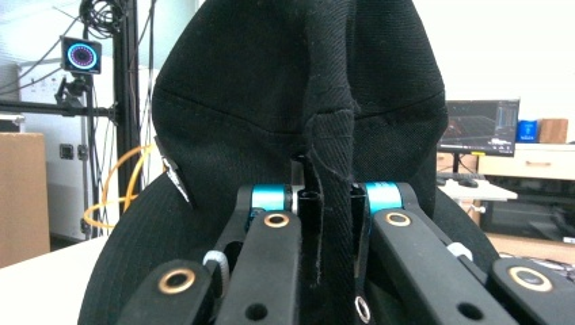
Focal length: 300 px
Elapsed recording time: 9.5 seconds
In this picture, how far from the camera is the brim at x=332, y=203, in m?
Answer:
0.08
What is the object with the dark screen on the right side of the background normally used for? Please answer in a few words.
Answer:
Displaying computer output.
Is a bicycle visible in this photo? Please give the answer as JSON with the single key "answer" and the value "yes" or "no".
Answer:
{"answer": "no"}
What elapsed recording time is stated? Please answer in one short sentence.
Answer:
The stated elapsed recording time is 9.5 seconds.
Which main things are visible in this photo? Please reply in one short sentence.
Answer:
The photo shows a black fabric hat, gripper fingers, a monitor, a cardboard box, a yellow cable and a dark post.
